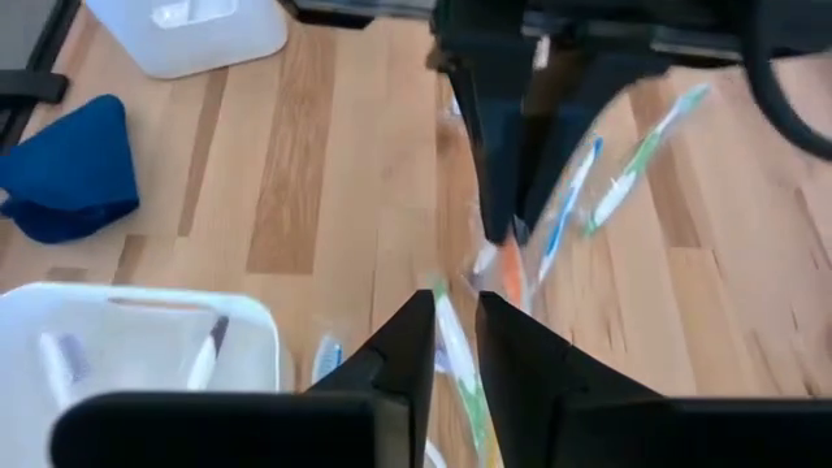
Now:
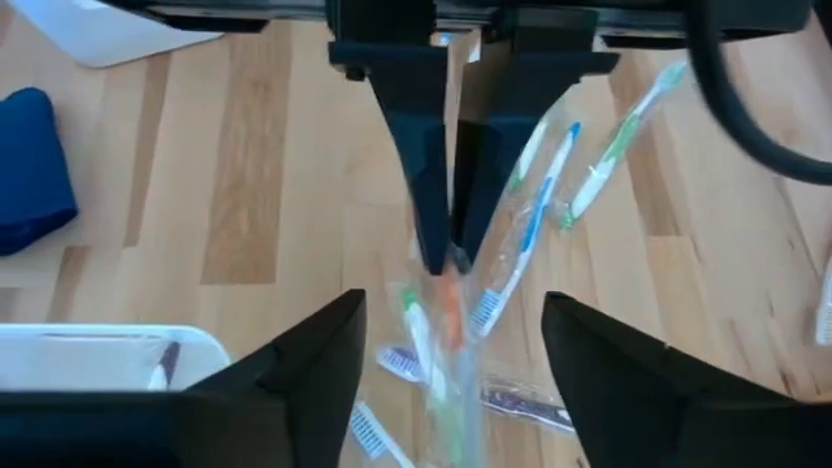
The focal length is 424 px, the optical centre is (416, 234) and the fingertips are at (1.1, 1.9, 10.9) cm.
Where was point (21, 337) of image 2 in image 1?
[90, 300]
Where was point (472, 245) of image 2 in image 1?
[531, 220]
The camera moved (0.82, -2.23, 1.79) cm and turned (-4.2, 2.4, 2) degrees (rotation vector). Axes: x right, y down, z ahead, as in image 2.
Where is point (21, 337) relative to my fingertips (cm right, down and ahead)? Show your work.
Same point in image 1: (90, 300)
Lens distortion: small
With the camera's turn undone = (90, 300) rotated by (4.2, -2.4, -2) degrees = (66, 282)
Parallax in y = 282 - 337 = -55 px
Pixels from centre = 282 - 234 = 48 px
Depth = (focal length * move down - pixels from centre * move ahead) / parallax = (424 * (-2.23) - 48 * 1.79) / (-55) = (-945.52 - 85.92) / (-55) = -1031.44 / (-55) = 18.8 cm
Right of the camera: about -17.7 cm
Down from the camera: about 4.6 cm
From the fingertips = (right, down, depth) - fingertips = (-17.7, 4.6, 18.8) - (1.1, 1.9, 10.9) = (-18.8, 2.7, 7.9) cm
Between the fingers? no
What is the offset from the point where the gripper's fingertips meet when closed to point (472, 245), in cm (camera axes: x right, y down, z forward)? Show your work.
Same point in image 1: (531, 220)
Lens distortion: small
With the camera's turn undone = (531, 220) rotated by (4.2, -2.4, -2) degrees = (512, 185)
Parallax in y = 185 - 245 = -60 px
Pixels from centre = 185 - 234 = -49 px
Depth = (focal length * move down - pixels from centre * move ahead) / parallax = (424 * (-2.23) - (-49) * 1.79) / (-60) = (-945.52 - (-87.71)) / (-60) = -857.81 / (-60) = 14.3 cm
Right of the camera = (x - centre x) * depth / focal length = (472 - 416) * 14.3 / 424 = 1.9 cm
Down from the camera = (y - centre y) * depth / focal length = (245 - 234) * 14.3 / 424 = 0.4 cm
From the fingertips = (right, down, depth) - fingertips = (1.9, 0.4, 14.3) - (1.1, 1.9, 10.9) = (0.8, -1.5, 3.4) cm
Between the fingers? no
